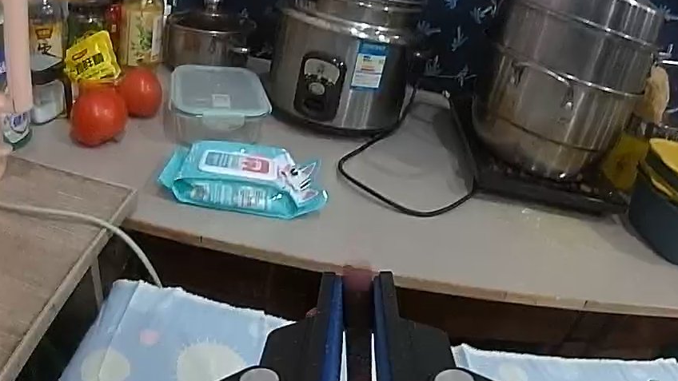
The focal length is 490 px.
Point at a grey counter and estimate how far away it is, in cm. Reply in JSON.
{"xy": [516, 263], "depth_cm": 60.4}
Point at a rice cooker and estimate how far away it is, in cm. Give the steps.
Position in the image: (344, 53)
Opposite edges: (274, 39), (413, 63)
Apparent span = sqrt((413 - 274)^2 + (63 - 39)^2) = 141 px
True span: about 23.3 cm
Distance = focal length * true span / apparent span = 490 * 23.3 / 141 = 81.0 cm
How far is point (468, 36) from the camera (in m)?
1.031
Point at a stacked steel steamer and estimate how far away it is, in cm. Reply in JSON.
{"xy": [568, 69], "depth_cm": 65.7}
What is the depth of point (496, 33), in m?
0.746
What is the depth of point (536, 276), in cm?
58.5
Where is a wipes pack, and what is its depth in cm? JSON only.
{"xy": [241, 177], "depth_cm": 56.8}
